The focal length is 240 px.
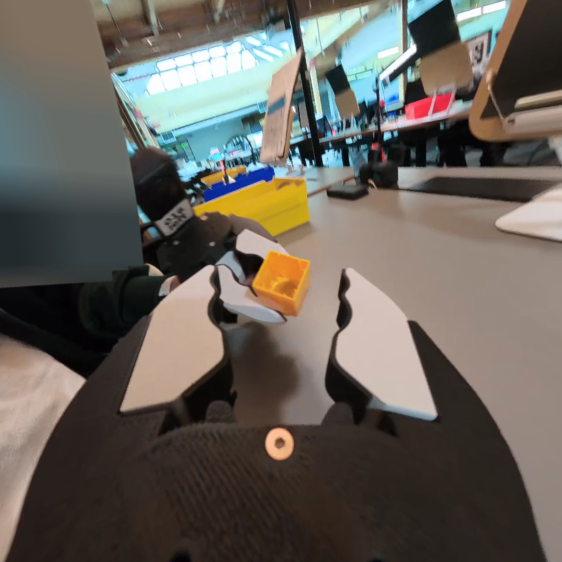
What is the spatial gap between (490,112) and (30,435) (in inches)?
22.99

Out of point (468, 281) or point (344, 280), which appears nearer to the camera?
point (344, 280)

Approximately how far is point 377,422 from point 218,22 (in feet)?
23.168

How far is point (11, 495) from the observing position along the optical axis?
15.9 cm

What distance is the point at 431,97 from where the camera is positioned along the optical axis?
1.769m

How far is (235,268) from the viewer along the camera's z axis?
0.246 metres

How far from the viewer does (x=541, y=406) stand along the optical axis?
164 millimetres

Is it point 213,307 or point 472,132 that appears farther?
point 472,132

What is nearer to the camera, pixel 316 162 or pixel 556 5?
pixel 556 5

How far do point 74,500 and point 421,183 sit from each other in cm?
74.6

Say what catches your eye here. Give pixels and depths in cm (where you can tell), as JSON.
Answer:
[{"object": "yellow bin", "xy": [273, 203], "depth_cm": 54.1}, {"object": "blue bin", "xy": [240, 182]}]

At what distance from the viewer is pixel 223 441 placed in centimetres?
5.1

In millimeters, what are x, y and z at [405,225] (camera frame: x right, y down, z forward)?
(235, -105, 444)

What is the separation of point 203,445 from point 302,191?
0.560 metres

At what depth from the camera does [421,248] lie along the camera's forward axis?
0.365 m

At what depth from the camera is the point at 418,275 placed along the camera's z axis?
0.315 meters

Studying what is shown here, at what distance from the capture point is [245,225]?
9.69 inches

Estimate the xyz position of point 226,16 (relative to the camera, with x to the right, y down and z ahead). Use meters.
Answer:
(-1.089, -5.246, 4.677)
